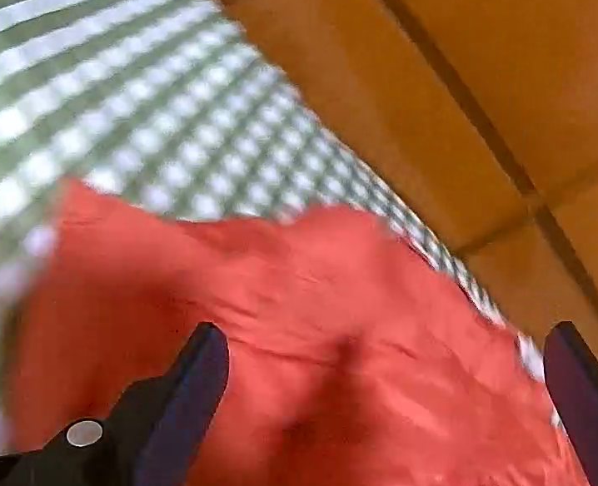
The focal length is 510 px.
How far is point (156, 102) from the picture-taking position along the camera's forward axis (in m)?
0.33

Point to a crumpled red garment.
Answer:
(356, 435)

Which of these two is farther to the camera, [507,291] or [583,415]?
[507,291]

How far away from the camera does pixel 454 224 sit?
1.889 ft

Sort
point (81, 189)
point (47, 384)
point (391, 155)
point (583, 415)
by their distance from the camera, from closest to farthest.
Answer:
1. point (583, 415)
2. point (47, 384)
3. point (81, 189)
4. point (391, 155)

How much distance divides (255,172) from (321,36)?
0.641 feet

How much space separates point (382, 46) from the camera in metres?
0.48

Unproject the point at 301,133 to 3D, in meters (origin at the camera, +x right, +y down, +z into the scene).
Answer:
(0.001, -0.100, 0.463)

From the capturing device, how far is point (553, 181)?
520 mm

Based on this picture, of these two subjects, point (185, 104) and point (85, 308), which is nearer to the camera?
point (85, 308)

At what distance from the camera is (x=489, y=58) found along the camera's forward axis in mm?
464

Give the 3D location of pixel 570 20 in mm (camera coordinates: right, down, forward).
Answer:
(263, -219, 419)

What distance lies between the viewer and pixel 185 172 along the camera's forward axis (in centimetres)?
32.4

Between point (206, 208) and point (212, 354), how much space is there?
22.2 centimetres

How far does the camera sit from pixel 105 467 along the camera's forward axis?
0.07 metres

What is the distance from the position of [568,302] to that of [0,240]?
63.7cm

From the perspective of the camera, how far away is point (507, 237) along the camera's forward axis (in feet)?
1.88

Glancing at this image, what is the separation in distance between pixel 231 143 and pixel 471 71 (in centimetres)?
26.3
